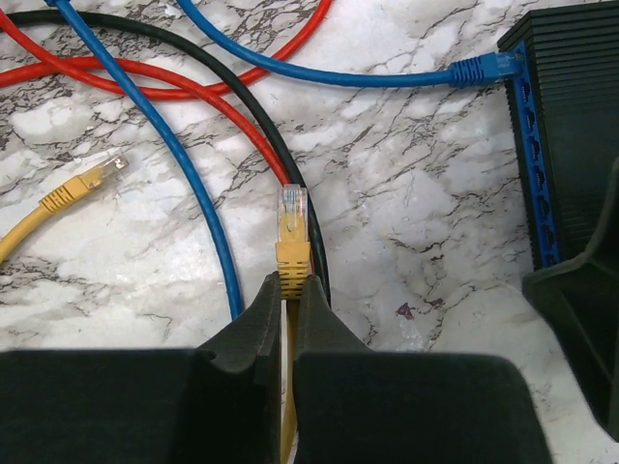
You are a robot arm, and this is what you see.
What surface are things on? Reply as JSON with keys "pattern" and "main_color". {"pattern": "marble", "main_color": "white"}
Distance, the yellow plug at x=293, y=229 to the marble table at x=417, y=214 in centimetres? Looks like 7.9 cm.
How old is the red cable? I can't tell the red cable's age from a photo.
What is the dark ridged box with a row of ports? It looks like a network switch.
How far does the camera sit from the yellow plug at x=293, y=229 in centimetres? Around 14.5 cm.
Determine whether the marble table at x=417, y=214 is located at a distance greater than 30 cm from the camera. Nope.
